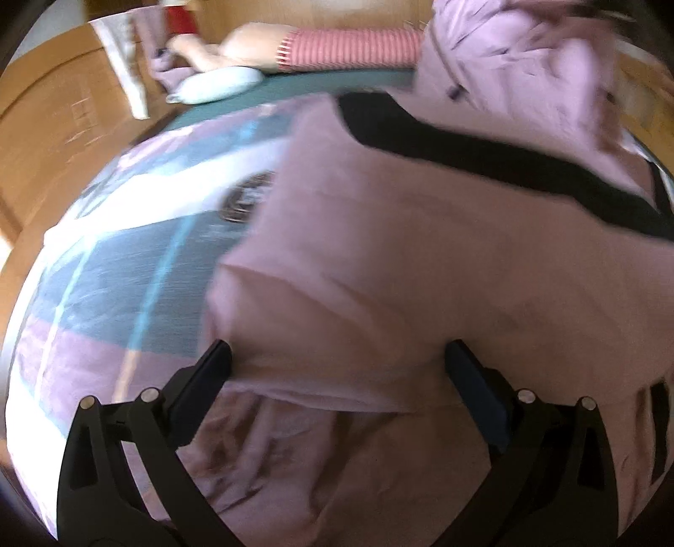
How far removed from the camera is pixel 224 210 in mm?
241

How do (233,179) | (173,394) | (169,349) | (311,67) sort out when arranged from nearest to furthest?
(173,394)
(169,349)
(233,179)
(311,67)

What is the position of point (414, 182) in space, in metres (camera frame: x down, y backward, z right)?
(-0.041, -0.114, 0.036)

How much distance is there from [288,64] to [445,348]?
84.1 cm

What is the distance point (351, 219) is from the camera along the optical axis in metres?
0.113

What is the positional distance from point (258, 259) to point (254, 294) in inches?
0.71

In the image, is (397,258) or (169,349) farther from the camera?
(169,349)

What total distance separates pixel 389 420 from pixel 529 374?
0.066 m

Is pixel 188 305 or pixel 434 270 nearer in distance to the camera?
pixel 434 270

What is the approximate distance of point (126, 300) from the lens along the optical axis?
18.8 cm

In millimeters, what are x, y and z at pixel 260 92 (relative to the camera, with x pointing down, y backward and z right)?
(-484, -563, -209)

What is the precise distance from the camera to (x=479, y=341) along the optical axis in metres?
0.096

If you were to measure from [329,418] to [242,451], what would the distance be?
4.2cm

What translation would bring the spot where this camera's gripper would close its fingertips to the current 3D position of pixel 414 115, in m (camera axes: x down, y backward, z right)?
(-0.130, -0.004, 0.048)

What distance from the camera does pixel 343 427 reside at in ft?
0.309

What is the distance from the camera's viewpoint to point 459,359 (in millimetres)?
90

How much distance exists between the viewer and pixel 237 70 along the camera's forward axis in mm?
548

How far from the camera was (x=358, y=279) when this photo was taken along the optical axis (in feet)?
0.350

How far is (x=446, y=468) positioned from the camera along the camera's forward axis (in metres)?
0.076

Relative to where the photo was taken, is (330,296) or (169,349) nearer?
(330,296)

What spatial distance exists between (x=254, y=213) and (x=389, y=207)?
0.517ft

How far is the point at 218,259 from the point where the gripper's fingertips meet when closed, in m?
0.129

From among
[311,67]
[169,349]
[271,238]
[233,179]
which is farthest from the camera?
[311,67]

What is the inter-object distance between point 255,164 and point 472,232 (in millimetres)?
255

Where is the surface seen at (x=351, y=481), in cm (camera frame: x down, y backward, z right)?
(8.2, -7.6, 0.5)

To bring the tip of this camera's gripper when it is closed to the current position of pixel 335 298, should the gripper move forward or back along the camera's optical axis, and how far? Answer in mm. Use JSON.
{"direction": "back", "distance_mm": 24}

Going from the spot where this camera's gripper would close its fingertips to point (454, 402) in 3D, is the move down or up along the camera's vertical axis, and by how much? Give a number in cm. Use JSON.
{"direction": "down", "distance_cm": 2.3}
